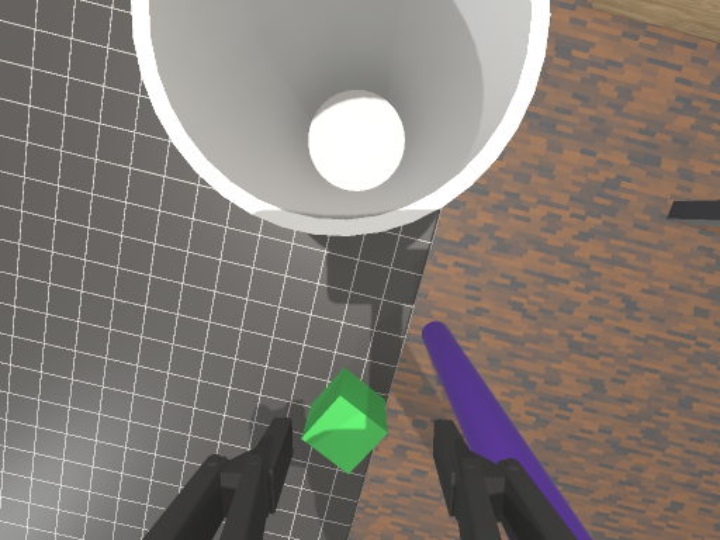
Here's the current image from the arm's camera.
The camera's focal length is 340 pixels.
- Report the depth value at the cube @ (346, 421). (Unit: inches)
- From the lens, the cube @ (346, 421) is about 5.9 inches away.
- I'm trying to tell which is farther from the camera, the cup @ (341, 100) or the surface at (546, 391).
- Given the cup @ (341, 100) and the surface at (546, 391), the farther one from the lens is the surface at (546, 391).
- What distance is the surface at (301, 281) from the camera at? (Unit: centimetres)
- In this image, the depth of the surface at (301, 281) is roughly 16.8 centimetres.
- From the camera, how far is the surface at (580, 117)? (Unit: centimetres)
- The surface at (580, 117) lies at roughly 100.4 centimetres from the camera.
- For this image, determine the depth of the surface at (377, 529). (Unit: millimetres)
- The estimated depth of the surface at (377, 529) from the camera is 1256 millimetres.
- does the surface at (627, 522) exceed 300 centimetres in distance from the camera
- nope
